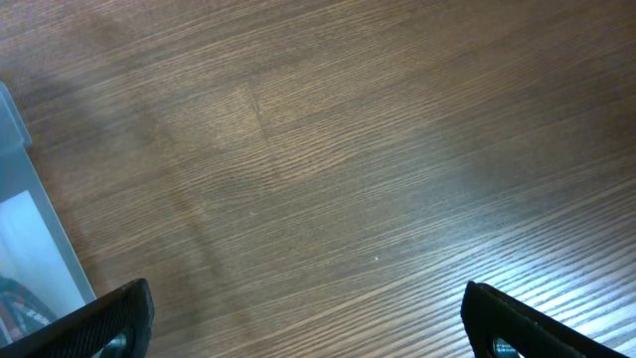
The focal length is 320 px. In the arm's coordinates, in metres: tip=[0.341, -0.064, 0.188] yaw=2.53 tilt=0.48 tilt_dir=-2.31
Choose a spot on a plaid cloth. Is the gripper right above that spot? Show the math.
Plaid cloth: at (27, 314)
Where the gripper would land: (301, 226)
Offset right in the image ≈ -0.236 m
Offset up in the image ≈ -0.076 m
Image right, in the arm's axes = (cos(yaw), sin(yaw)) = (cos(2.53), sin(2.53)) = (-0.819, 0.574)
Image up, in the arm's axes = (-sin(yaw), cos(yaw)) = (-0.574, -0.819)
Move = offset right * image right + offset up * image up = -0.236 * (-0.819, 0.574) + (-0.076) * (-0.574, -0.819) = (0.237, -0.073) m
Target = tip + move = (0.341, -0.064) + (0.237, -0.073) = (0.578, -0.137) m
Distance to move = sqrt(0.237^2 + (-0.073)^2) = 0.248 m
Lined up (within 0.02 m)? 0.248 >= 0.02, so no
